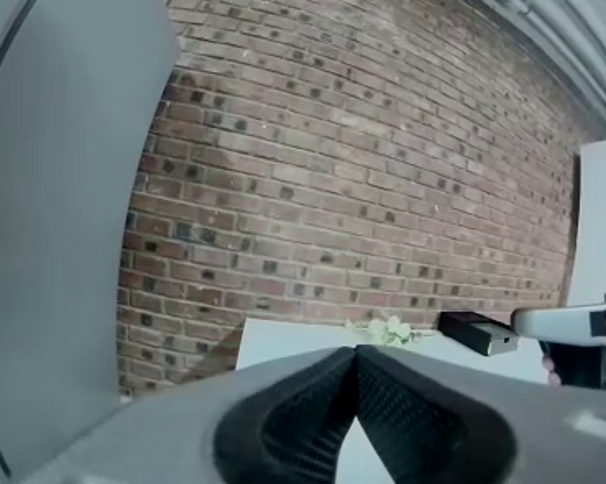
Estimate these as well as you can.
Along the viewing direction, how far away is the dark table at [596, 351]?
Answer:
I can't see the dark table here.
Say the depth of the brick wall at [342, 158].
Answer:
From where the picture was taken, the brick wall at [342, 158] is about 78 centimeters away.
